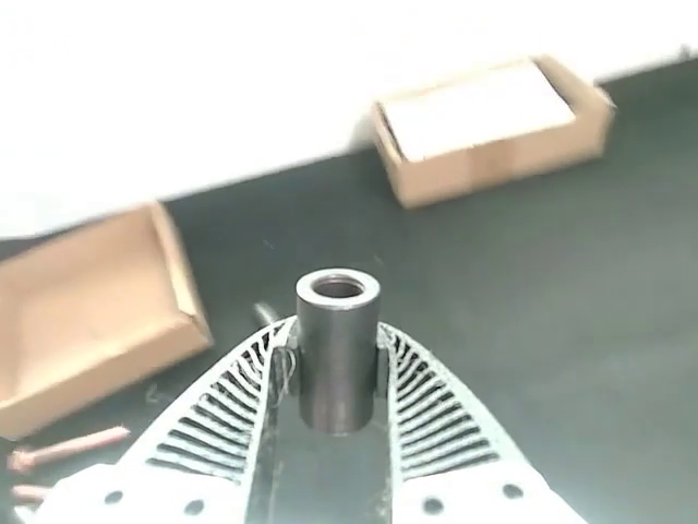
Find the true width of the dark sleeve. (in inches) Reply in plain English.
The breadth of the dark sleeve is about 0.8 inches.

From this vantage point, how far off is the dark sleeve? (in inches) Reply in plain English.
The dark sleeve lies at roughly 4.6 inches from the camera.

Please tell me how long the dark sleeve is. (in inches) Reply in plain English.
Along its longest axis, the dark sleeve measures 1.6 inches.

